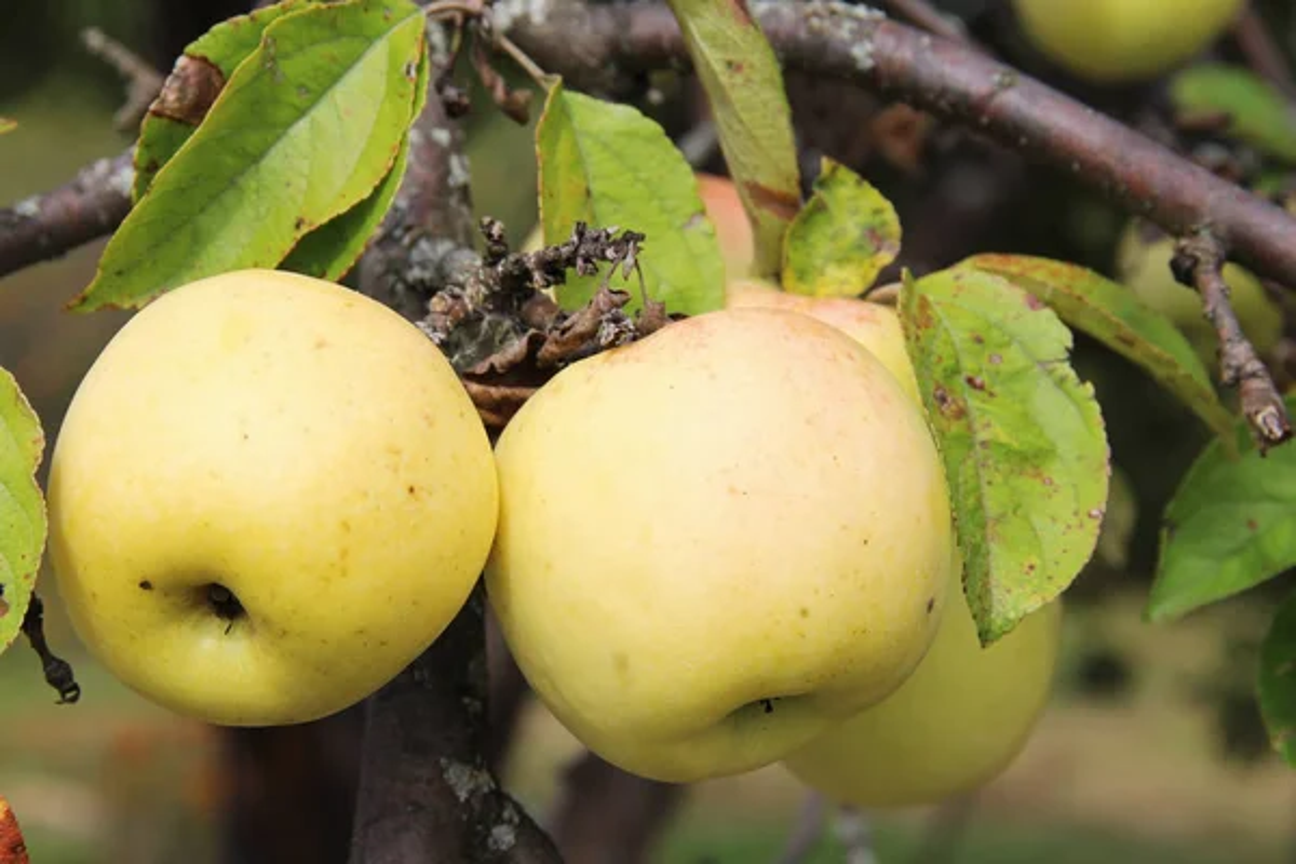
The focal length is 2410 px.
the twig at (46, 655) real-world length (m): 0.017
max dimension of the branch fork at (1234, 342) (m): 0.039
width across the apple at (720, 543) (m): 0.074
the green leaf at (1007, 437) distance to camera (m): 0.408
